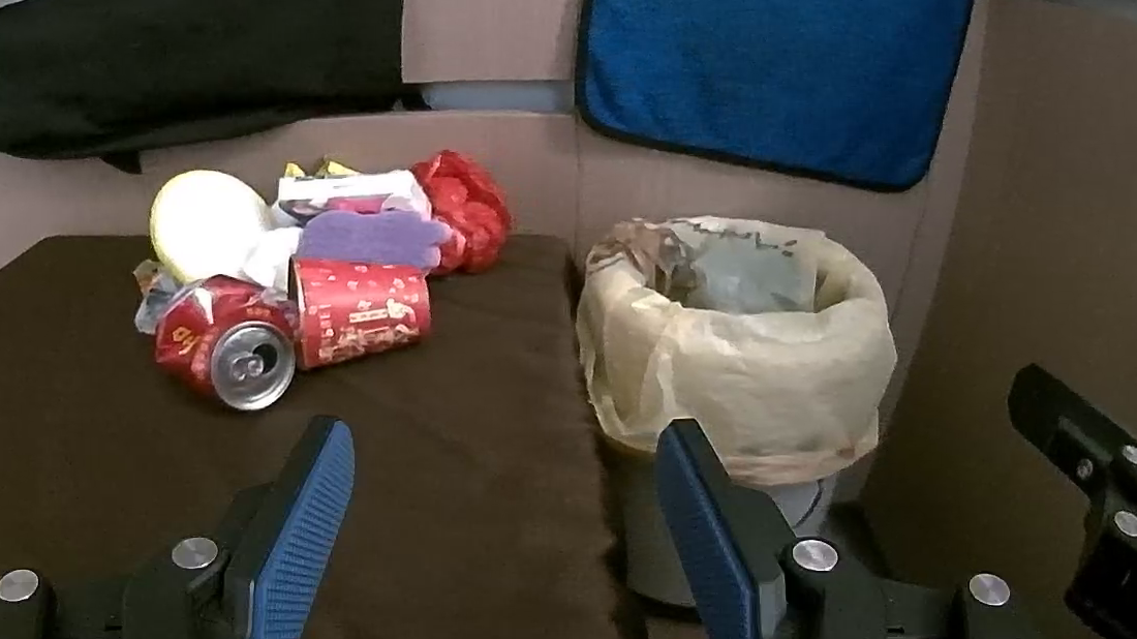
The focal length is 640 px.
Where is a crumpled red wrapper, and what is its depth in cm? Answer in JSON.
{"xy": [469, 208], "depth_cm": 50.3}
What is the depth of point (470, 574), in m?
0.249
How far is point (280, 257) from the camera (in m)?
0.448
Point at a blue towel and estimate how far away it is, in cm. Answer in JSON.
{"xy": [769, 58], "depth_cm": 48.6}
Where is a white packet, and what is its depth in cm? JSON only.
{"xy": [350, 187], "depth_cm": 45.2}
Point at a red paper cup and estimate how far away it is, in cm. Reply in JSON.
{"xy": [361, 311], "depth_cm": 37.1}
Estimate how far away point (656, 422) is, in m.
0.374
